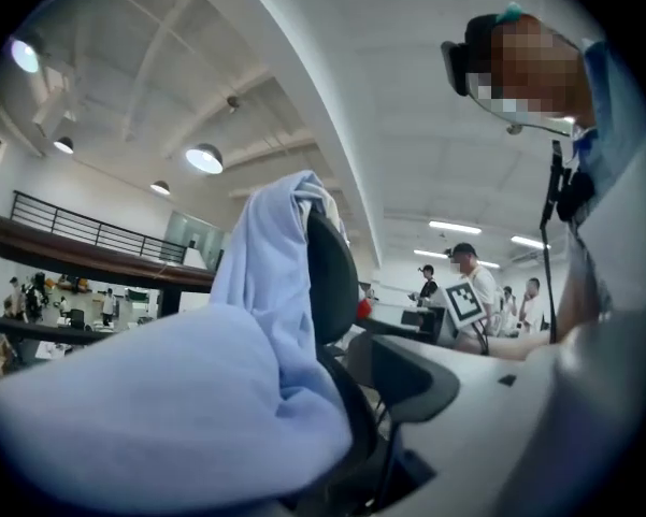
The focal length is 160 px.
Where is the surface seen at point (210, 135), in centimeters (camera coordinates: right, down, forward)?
(-277.4, -309.9, 294.8)

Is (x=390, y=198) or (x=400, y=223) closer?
(x=390, y=198)

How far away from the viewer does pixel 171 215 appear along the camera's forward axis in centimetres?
428.9

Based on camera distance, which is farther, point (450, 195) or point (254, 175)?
point (254, 175)

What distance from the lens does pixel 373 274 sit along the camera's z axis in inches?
286.10

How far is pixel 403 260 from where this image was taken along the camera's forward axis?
6.895 m

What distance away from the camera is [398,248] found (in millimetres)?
7074

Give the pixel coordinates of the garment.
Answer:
[273,284]

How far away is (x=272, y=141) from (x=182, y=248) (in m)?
4.972

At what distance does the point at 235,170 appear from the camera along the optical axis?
441.1 cm

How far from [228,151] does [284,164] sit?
1631 millimetres

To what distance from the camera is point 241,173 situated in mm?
4589

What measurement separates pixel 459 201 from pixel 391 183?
1980 millimetres

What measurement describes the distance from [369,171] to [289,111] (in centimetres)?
188.2

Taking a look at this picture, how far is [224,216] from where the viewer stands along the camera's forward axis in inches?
231.82

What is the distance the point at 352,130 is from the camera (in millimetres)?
1430

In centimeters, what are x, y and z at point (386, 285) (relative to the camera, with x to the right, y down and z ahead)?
(282.1, 118.9, 694.0)

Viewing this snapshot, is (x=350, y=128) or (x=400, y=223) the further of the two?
(x=400, y=223)
